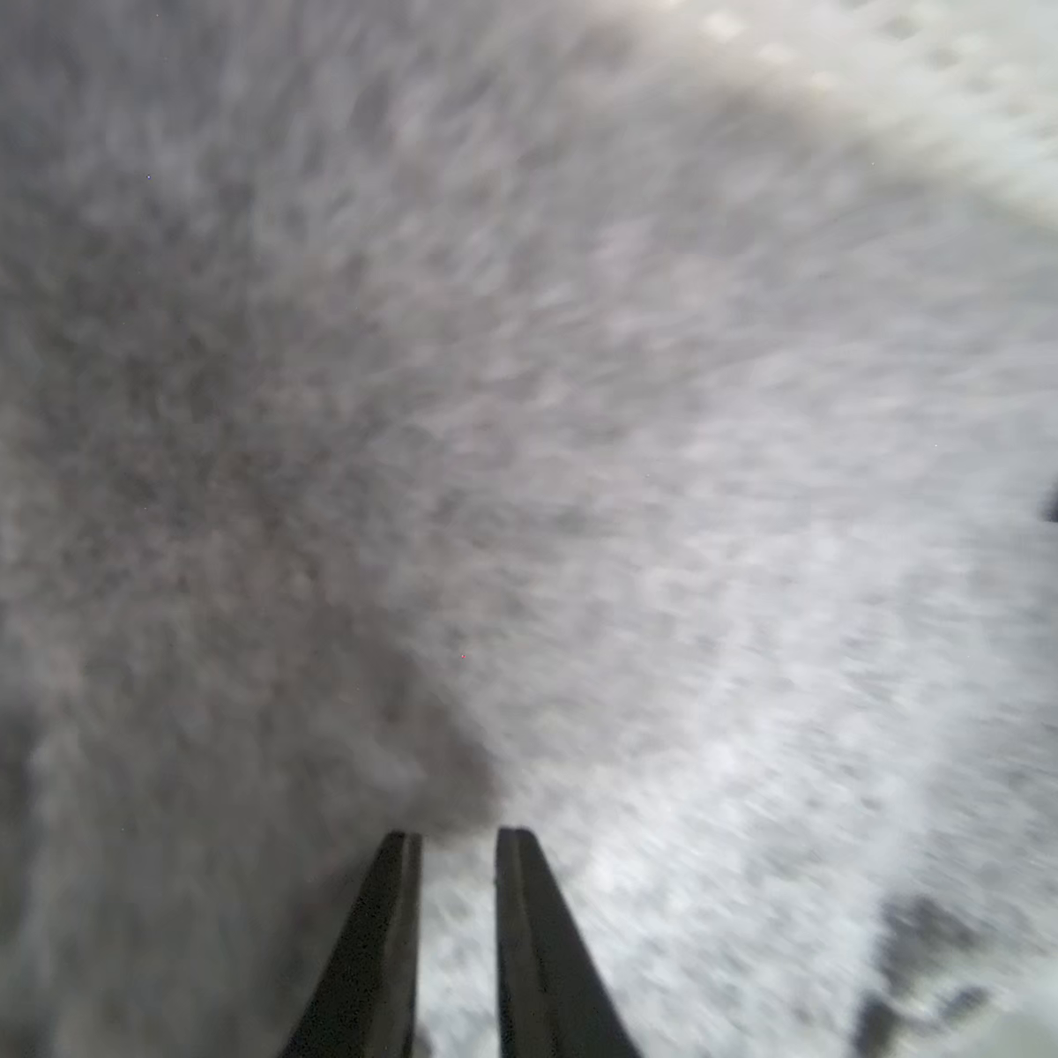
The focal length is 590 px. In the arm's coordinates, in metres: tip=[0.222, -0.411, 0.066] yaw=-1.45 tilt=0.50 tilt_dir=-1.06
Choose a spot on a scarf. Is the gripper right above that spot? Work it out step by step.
Scarf: at (451, 413)
Spot straight below the gripper: (464, 853)
Gap right in the image ~ 0.001 m
Gap up in the image ~ 0.065 m
Image right, in the arm's axes = (cos(yaw), sin(yaw)) = (cos(-1.45), sin(-1.45)) = (0.121, -0.993)
Image up, in the arm's axes = (-sin(yaw), cos(yaw)) = (0.993, 0.121)
Move = gap right * image right + gap up * image up = 0.001 * (0.121, -0.993) + 0.065 * (0.993, 0.121) = (0.065, 0.007) m
New position = tip + move = (0.222, -0.411) + (0.065, 0.007) = (0.287, -0.404) m
Length of the move = sqrt(0.065**2 + 0.007**2) = 0.065 m
Lined up (within 0.02 m)? 0.065 >= 0.02, so no
